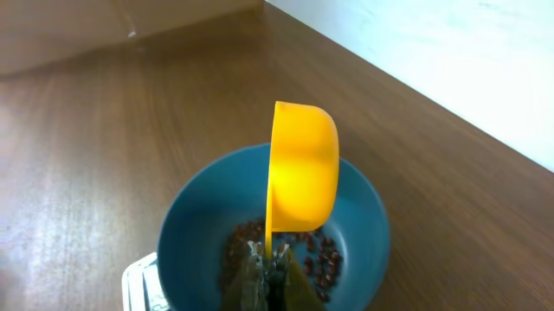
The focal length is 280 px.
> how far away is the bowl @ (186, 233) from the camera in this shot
Approximately 238 millimetres.
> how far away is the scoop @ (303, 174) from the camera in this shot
Approximately 108 millimetres.
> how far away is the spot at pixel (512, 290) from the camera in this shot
Approximately 247 millimetres.
